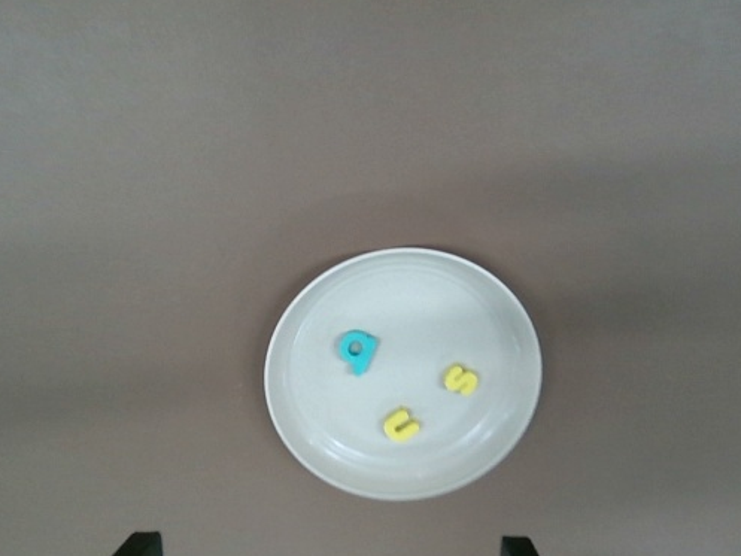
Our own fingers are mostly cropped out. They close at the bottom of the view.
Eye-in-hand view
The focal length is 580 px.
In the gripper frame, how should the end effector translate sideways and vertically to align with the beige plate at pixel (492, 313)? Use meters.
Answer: 0.097 m right and 0.049 m up.
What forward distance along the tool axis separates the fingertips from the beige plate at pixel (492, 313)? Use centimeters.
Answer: 25.4 cm.
